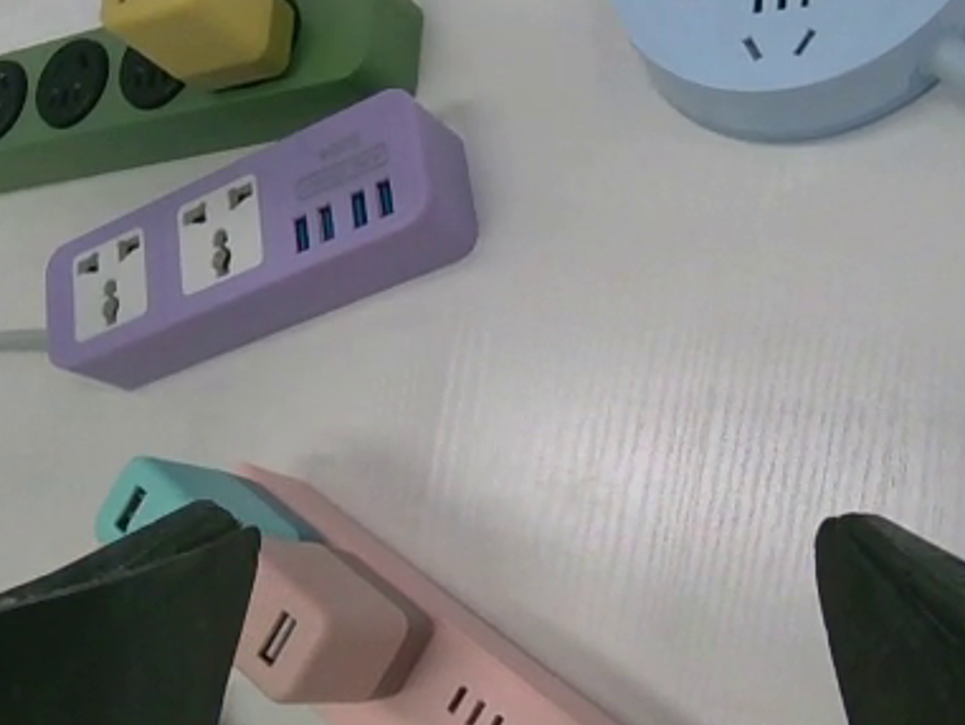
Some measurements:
With zero at the image's left edge, would a horizontal ruler reading at the purple power strip at [348, 209] exceed one at the yellow plug?
[A] yes
[B] no

A

Using the usual image convention with the origin at the top-left corner, which has a greater row index: the purple power strip at [348, 209] or the yellow plug?
[A] the yellow plug
[B] the purple power strip

B

To move the yellow plug to the centre of the picture, should it be slid left or right?
[A] right
[B] left

A

If someone meant to list the purple power strip at [348, 209] and the green power strip at [74, 107] from left to right but mistakenly went right to left, which would they name first, the green power strip at [74, 107] or the purple power strip at [348, 209]?
[A] the purple power strip
[B] the green power strip

A

